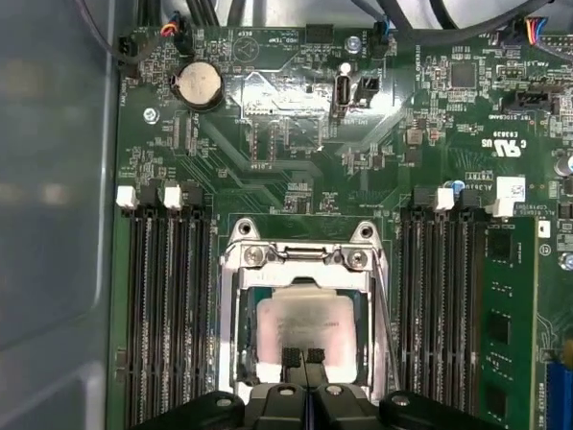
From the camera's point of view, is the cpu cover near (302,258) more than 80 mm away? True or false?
true
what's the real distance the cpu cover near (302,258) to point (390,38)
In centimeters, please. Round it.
11
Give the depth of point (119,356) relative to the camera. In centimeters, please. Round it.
17
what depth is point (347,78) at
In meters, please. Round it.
0.17
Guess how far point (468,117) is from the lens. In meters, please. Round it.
0.18
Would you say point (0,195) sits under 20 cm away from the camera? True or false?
true
